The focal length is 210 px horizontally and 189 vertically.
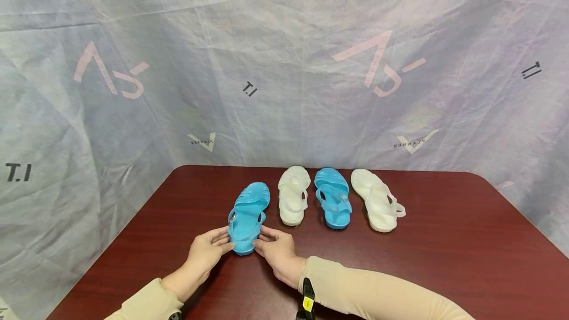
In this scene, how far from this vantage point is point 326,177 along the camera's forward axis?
622 millimetres

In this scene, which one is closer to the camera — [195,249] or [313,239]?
[195,249]

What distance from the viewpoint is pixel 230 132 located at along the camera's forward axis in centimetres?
61.4

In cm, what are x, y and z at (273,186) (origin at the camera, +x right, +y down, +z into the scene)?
(-3.0, 9.0, 63.4)

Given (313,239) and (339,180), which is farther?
(339,180)

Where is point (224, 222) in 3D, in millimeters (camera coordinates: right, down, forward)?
(-153, 180, 546)

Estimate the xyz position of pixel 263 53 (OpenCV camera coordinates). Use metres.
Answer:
(-0.042, -0.244, 0.433)

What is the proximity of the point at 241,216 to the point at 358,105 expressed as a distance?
16.33 inches

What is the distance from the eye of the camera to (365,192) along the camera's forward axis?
0.572m

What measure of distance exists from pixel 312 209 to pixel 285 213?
0.266 ft

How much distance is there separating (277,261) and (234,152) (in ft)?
1.364

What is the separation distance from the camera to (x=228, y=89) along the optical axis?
50.4cm

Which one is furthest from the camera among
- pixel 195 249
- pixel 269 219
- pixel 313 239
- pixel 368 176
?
pixel 368 176

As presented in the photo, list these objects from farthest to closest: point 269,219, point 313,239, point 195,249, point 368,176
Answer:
point 368,176
point 269,219
point 313,239
point 195,249

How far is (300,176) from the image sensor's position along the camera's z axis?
61.6 cm

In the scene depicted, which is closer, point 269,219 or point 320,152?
point 269,219

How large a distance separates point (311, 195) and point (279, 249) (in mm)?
238

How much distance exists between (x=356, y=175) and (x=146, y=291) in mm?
557

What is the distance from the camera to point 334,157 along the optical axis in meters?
0.672

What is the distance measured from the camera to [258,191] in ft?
1.919

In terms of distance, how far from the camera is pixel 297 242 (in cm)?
48.7

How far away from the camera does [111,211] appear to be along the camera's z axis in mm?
488

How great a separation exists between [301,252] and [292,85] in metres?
0.416
